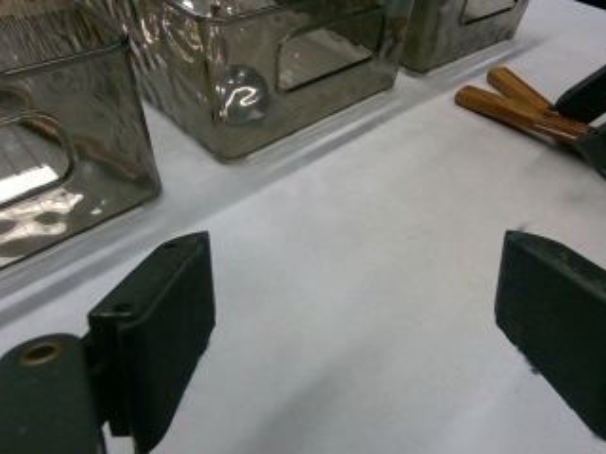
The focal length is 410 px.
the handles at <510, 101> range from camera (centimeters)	26.4
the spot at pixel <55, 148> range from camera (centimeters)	22.7
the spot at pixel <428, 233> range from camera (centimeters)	19.9
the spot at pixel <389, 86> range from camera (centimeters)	28.8
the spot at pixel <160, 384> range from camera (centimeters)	7.1
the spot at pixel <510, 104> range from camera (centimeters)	26.0
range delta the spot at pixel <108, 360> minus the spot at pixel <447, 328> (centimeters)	-9.7
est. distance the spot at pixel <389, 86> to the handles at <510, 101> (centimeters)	8.1
